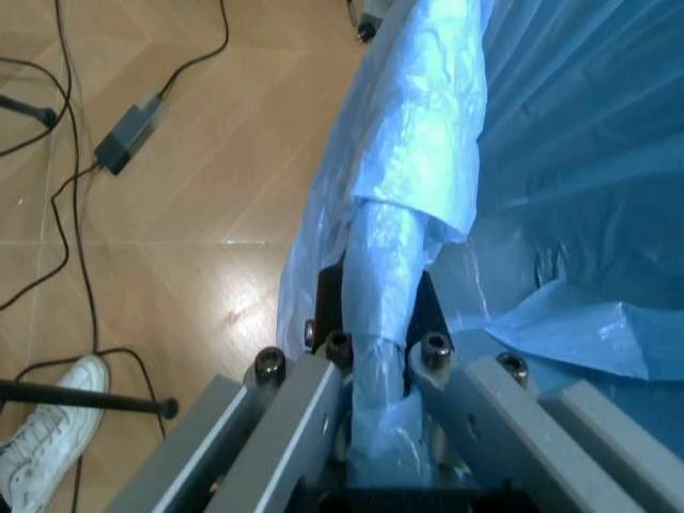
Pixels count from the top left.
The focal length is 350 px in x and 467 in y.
Out of the point at (155, 137) and the point at (454, 268), closest to the camera is the point at (454, 268).
The distance from the point at (234, 68) to the point at (238, 29) is 9 centimetres.
The straight-line distance between the point at (618, 55) and the point at (454, 268) is 13 centimetres.
Looking through the camera, the point at (469, 268) is about 25 centimetres away.
Of the point at (238, 29) and the point at (618, 55), nearest the camera position is the point at (618, 55).
The camera sees the point at (234, 68) at a depth of 90 centimetres.
Measured from the camera, the point at (104, 285) is 77 centimetres away.
The direct distance between the point at (104, 285) and the point at (155, 137) works out to 29 centimetres.
